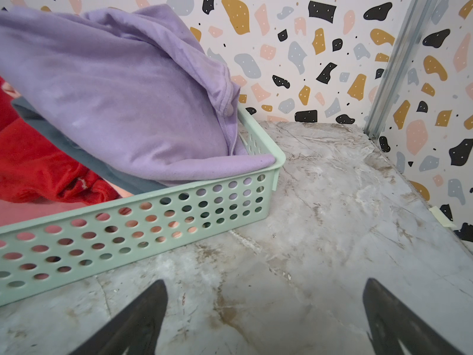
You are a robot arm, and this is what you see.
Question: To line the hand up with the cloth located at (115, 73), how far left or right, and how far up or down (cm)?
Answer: left: 12.3 / up: 8.4

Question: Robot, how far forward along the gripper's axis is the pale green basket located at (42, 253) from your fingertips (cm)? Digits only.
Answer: 5.1

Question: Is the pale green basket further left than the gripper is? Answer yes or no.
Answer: yes

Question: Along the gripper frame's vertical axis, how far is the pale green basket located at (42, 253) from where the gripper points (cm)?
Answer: down: 3.0

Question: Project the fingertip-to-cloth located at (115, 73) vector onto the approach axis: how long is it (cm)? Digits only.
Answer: 12.3

